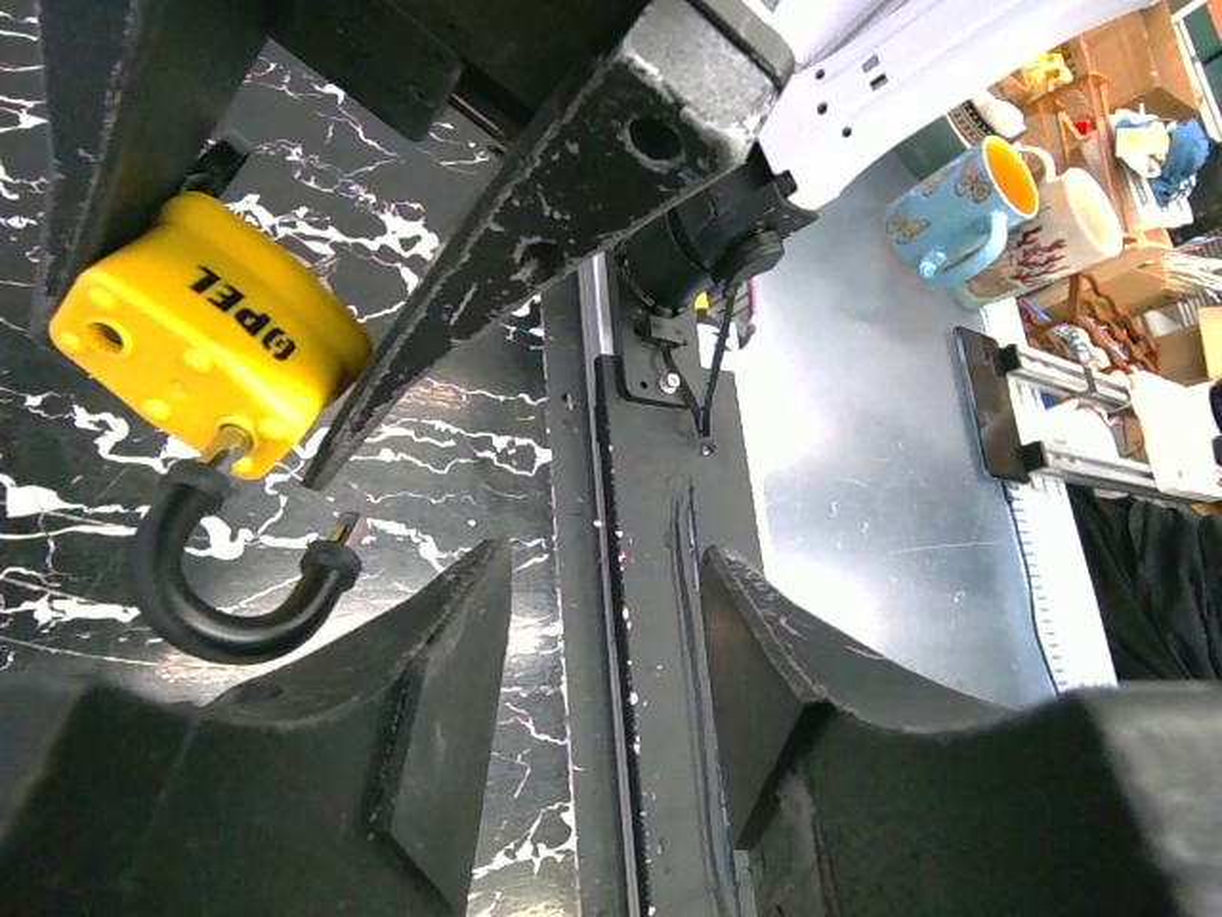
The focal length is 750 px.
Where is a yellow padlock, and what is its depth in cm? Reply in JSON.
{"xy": [201, 323], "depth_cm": 13.1}
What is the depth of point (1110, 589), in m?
0.949
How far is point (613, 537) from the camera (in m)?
0.472
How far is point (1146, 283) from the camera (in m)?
2.745
